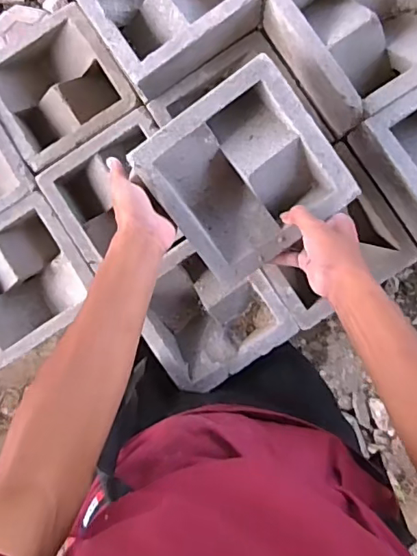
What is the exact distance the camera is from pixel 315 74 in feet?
2.032

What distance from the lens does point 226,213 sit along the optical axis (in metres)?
0.625

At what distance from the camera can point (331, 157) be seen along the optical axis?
1.857ft

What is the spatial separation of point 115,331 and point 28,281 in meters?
0.368

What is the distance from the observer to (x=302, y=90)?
2.277ft

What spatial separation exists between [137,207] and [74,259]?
238 mm

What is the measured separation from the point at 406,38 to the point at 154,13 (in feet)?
1.096

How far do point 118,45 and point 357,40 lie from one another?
309mm

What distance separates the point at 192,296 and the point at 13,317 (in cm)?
28.3

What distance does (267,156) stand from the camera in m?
0.565

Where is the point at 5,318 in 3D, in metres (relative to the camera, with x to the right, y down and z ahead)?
(-0.319, 0.057, 0.774)

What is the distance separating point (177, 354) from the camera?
768mm

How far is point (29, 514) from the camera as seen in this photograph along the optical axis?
369mm

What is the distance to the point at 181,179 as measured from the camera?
1.958ft

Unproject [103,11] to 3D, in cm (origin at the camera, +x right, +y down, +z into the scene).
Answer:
(-14.0, -35.5, 60.5)

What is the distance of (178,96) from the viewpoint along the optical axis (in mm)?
704

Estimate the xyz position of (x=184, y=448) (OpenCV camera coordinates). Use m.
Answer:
(-0.026, 0.160, 0.515)

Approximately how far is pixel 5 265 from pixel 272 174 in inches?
16.77
